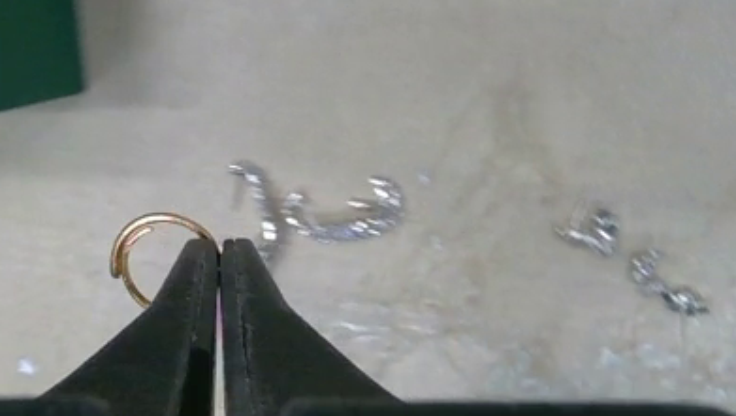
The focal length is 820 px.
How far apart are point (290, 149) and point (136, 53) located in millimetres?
54

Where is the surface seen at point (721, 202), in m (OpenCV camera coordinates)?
(0.089, -0.002, 0.226)

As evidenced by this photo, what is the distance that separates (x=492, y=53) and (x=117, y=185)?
115mm

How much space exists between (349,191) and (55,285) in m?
0.10

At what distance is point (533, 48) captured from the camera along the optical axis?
0.22 metres

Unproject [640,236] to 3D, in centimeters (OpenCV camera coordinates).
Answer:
(7.0, 0.7, 23.0)

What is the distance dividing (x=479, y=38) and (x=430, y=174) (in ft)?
0.13

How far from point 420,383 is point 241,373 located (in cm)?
16.6

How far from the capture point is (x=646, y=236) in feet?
0.76

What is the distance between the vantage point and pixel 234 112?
0.765 ft

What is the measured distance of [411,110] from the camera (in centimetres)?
22.8

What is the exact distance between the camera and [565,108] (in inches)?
8.84

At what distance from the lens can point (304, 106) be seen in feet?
0.76

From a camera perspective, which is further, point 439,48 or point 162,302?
point 439,48

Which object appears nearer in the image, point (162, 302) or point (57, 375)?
point (162, 302)

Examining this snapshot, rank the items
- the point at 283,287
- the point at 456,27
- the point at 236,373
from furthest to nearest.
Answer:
1. the point at 283,287
2. the point at 456,27
3. the point at 236,373

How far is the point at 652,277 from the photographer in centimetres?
23.2

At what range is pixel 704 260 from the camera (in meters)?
0.23

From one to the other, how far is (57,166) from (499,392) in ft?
0.48

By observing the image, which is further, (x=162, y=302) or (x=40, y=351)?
(x=40, y=351)

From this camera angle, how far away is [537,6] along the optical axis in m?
0.22

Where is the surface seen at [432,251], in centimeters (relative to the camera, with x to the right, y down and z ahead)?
(1.7, 1.2, 23.7)

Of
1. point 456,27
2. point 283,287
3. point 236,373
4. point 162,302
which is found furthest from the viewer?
point 283,287
